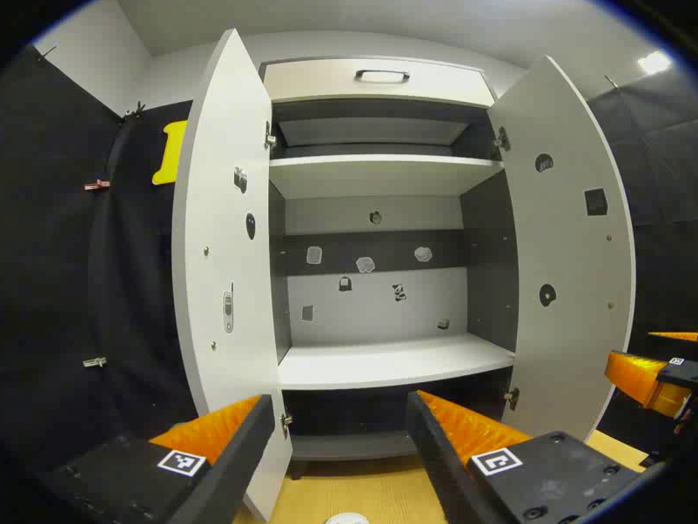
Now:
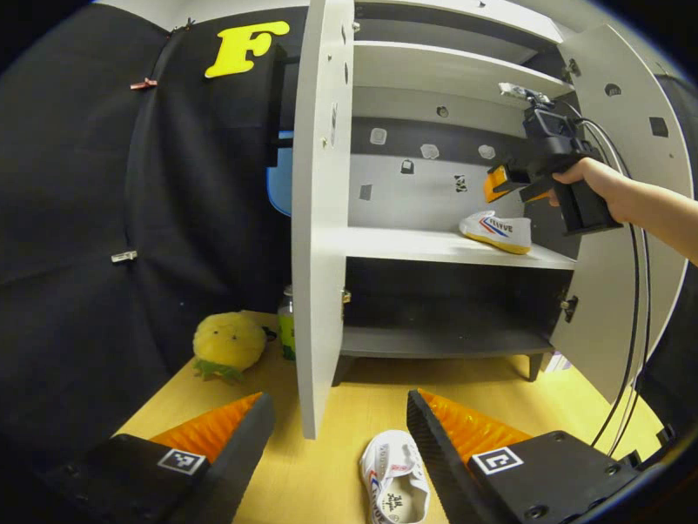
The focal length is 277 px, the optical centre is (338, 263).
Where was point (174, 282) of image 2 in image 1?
[142, 388]
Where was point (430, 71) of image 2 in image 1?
[355, 181]
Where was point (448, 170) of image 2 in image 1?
[385, 280]
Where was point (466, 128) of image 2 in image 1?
[400, 232]
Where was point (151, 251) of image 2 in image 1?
[119, 359]
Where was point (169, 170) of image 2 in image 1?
[127, 282]
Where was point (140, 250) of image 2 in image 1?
[109, 357]
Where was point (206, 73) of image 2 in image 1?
[153, 179]
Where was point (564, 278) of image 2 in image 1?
[505, 374]
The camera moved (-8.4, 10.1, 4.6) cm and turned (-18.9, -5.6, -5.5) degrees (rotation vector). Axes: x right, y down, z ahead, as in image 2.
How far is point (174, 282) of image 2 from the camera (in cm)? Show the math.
Same point in image 1: (142, 388)
Lens distortion: too large to triangulate
Depth by eye ≈ 86.3 cm
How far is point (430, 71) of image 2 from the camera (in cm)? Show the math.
Same point in image 1: (355, 181)
Lens distortion: too large to triangulate
Depth by eye ≈ 45.8 cm
